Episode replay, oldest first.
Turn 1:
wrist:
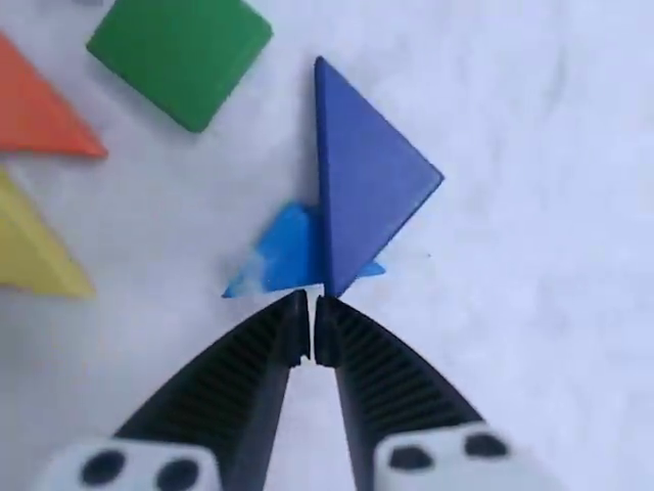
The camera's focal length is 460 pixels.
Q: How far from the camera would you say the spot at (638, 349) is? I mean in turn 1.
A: 141 mm
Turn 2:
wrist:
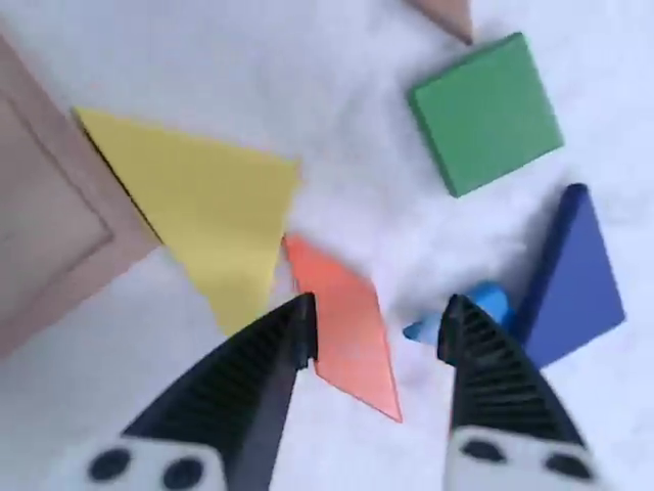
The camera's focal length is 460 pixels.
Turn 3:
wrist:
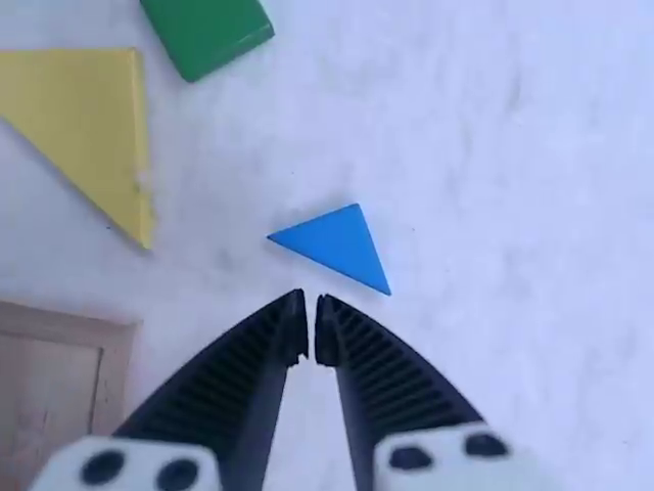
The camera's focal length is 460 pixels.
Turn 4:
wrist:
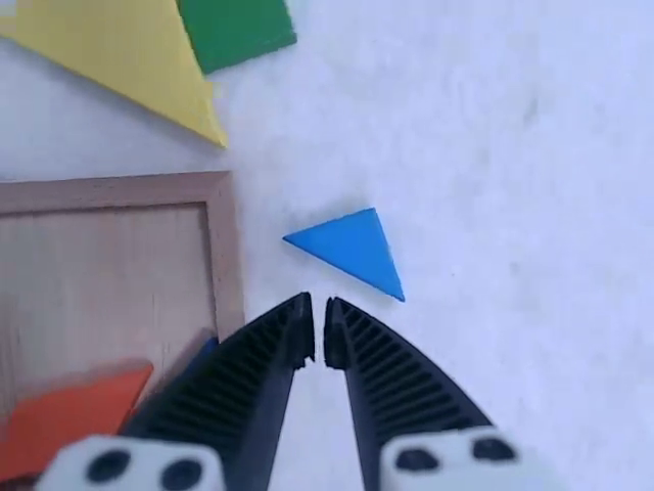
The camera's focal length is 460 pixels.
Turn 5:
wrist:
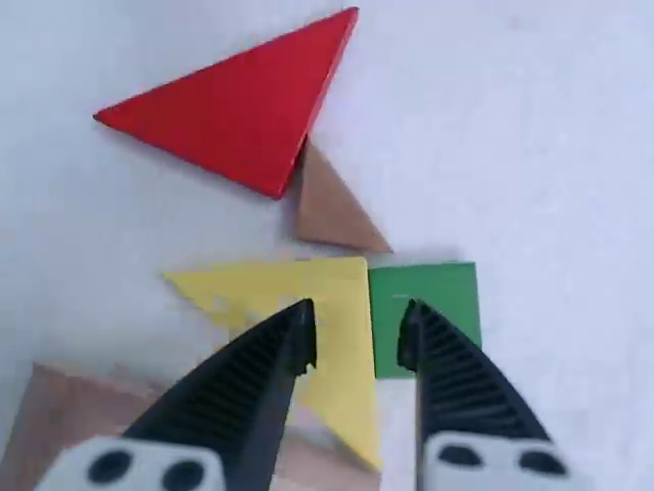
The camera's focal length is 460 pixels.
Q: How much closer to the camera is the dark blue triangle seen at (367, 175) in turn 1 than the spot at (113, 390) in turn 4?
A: 39 mm
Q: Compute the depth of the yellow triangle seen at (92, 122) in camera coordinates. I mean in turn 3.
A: 162 mm
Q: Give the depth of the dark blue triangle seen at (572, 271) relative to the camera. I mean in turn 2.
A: 142 mm
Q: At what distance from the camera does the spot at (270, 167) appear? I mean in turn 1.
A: 135 mm
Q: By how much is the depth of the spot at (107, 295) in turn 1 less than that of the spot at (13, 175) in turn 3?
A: 24 mm
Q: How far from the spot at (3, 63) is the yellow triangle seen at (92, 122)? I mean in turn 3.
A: 39 mm
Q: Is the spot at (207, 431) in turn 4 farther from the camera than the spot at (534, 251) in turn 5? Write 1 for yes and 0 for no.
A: 0
